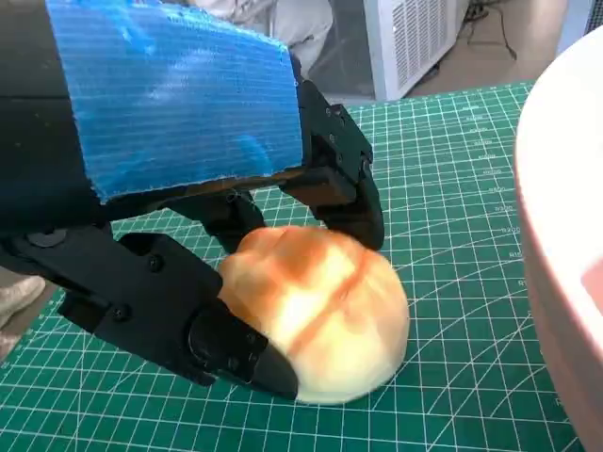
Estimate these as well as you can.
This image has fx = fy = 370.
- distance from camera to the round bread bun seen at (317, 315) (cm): 12.3
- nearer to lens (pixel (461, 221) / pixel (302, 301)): pixel (302, 301)
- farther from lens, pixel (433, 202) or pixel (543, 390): pixel (433, 202)
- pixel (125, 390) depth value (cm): 16.6
